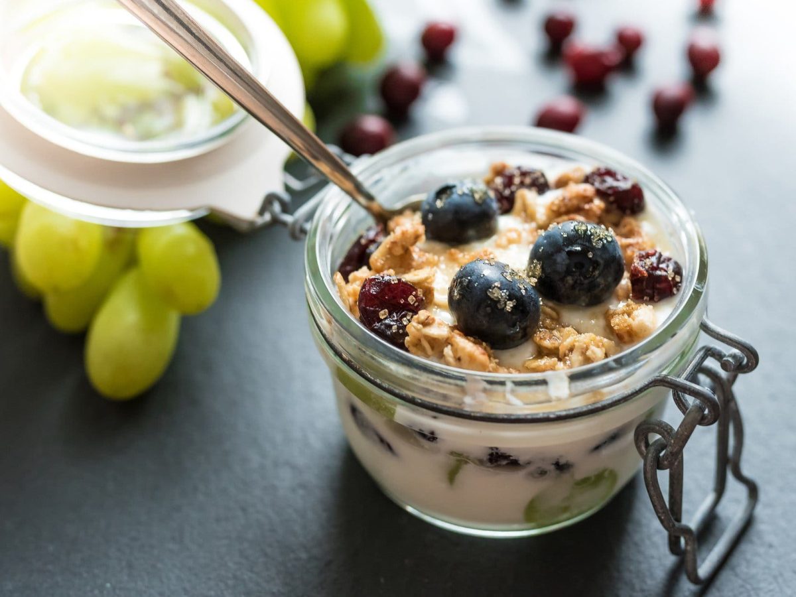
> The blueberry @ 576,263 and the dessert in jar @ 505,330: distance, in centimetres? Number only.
1.9
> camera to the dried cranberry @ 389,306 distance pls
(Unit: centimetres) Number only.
23.8
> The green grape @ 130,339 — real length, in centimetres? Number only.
2.8
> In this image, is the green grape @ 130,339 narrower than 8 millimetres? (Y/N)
N
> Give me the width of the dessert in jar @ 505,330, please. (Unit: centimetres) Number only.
7.4
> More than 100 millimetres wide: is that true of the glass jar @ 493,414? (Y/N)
N
